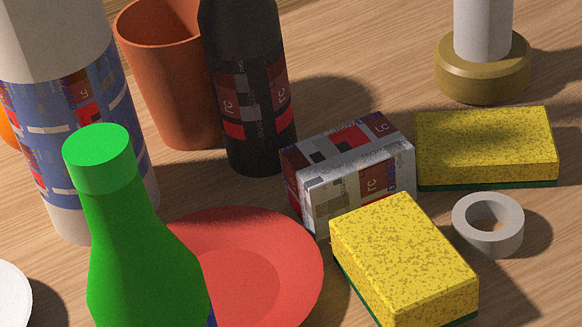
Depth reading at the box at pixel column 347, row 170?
Approx. 61.0 cm
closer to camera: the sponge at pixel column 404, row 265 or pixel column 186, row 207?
The sponge at pixel column 404, row 265
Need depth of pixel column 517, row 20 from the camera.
Approx. 82.7 cm
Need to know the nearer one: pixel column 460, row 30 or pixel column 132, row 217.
Pixel column 132, row 217
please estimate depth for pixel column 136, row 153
Approx. 63.8 cm
